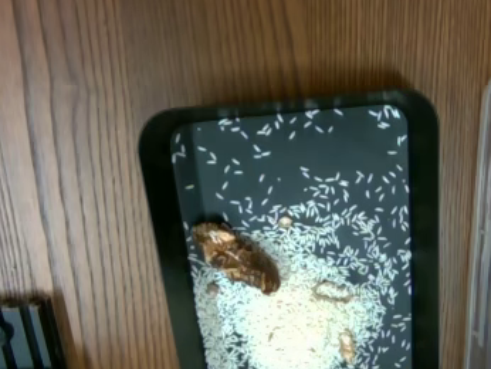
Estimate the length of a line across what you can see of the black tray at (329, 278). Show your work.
True size ≈ 20.6 cm
Endpoints: (167, 292), (437, 269)
Size in pixels = √((437 − 167)² + (292 − 269)²) = 271 px
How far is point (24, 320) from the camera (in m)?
0.341
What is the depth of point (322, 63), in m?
0.307
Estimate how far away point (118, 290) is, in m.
0.350
